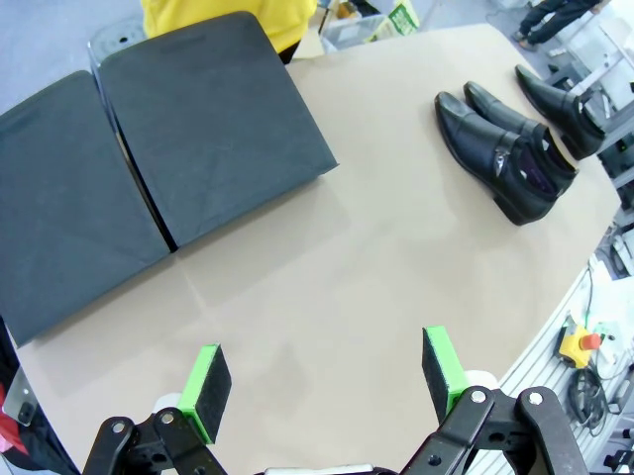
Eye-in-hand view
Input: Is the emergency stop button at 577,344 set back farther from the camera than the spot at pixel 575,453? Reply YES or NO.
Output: YES.
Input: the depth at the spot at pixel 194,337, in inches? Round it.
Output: Approximately 15 inches.
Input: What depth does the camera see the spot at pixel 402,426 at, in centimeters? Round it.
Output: Approximately 42 centimeters.
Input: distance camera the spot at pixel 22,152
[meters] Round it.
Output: Approximately 0.30 meters.
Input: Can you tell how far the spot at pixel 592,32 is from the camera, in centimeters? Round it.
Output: Approximately 210 centimeters.
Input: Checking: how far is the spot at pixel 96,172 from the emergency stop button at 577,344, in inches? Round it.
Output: Approximately 35 inches.
